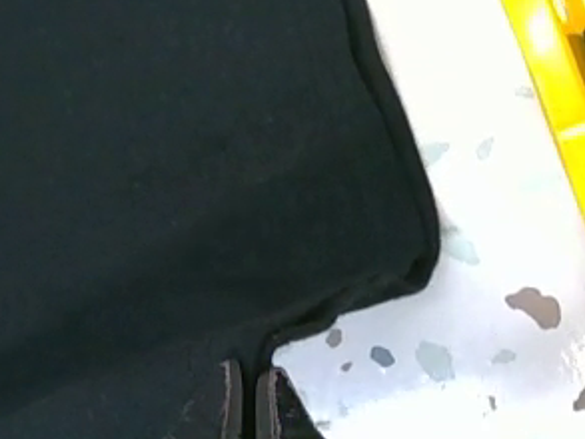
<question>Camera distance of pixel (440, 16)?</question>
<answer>That's 28.1 centimeters.</answer>
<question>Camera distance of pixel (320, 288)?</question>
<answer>That's 31.3 centimeters.</answer>
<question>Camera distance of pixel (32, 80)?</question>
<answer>That's 36.1 centimeters.</answer>
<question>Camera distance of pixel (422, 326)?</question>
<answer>That's 29.8 centimeters.</answer>
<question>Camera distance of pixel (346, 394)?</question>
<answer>That's 31.5 centimeters.</answer>
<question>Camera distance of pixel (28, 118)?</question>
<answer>That's 36.4 centimeters.</answer>
